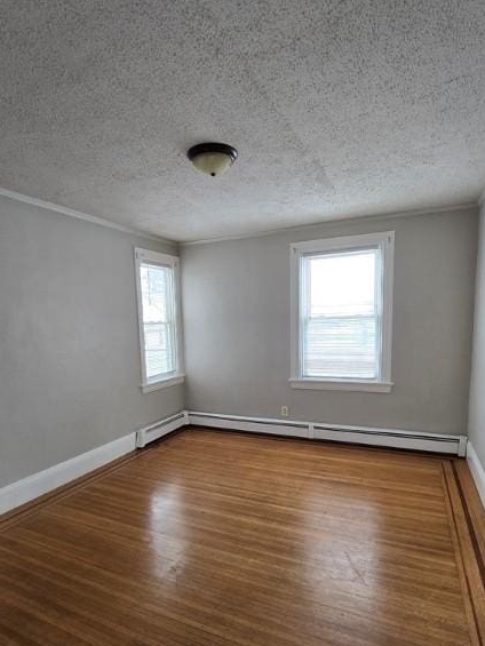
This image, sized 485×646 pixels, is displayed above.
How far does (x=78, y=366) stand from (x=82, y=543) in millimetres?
1777

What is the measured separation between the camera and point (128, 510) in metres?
3.02

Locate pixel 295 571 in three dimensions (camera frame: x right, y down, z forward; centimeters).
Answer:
(33, 152, 219)

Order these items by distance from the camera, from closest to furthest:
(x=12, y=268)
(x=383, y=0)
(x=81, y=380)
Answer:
(x=383, y=0), (x=12, y=268), (x=81, y=380)

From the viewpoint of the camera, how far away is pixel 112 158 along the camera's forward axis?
2739 mm

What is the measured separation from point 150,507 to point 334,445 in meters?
2.32

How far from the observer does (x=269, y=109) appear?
2192 mm

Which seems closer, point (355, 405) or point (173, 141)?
point (173, 141)

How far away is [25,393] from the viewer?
3.29 meters

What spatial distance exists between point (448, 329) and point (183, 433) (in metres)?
3.46

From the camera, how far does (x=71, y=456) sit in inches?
144

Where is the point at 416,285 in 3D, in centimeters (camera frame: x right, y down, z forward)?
(187, -38, 423)

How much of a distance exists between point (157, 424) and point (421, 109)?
162 inches

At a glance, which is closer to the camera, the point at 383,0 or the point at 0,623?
the point at 383,0

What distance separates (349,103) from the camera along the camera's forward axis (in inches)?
85.1

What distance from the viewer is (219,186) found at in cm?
336

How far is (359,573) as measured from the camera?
2.15m

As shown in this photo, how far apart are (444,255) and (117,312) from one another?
3566mm

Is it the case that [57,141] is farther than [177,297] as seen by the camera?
No

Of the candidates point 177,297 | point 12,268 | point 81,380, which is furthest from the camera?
point 177,297

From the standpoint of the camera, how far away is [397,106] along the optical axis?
220cm

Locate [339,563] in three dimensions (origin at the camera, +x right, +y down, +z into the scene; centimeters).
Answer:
(61, 152, 226)

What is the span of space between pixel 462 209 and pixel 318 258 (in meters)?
1.52
